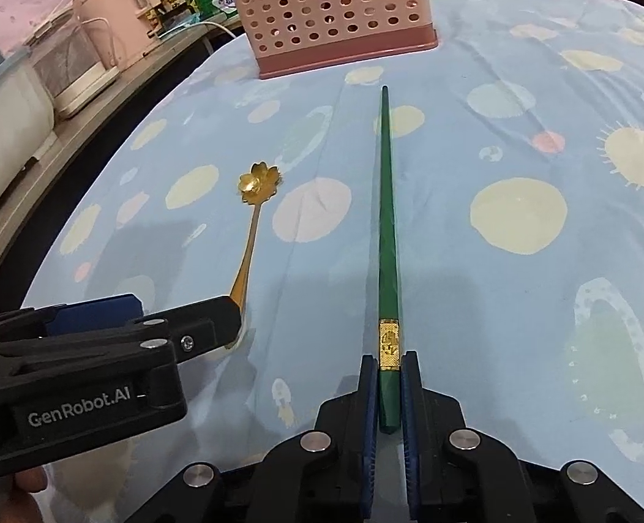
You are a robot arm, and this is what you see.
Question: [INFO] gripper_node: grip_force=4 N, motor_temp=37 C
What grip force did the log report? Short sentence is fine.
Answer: The grip force was 4 N.

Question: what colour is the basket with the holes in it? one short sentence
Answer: The basket is pink.

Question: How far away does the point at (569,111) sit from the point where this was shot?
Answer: 18.5 cm

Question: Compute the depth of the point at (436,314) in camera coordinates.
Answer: 14.0 cm

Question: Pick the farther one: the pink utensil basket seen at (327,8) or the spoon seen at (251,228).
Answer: The pink utensil basket

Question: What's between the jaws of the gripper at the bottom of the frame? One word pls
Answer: Chopstick

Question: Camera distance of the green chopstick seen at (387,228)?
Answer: 16.7 cm

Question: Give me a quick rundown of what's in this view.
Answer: A black gripper in the foreground has a green chopstick with a gold band between its jaws, over a light blue patterned cloth. Another gripper labelled GenRobot.AI is on the left, by a gold spoon with a flower-shaped bowl. A pink perforated basket sits at the top, with some containers on a ledge at the upper left.

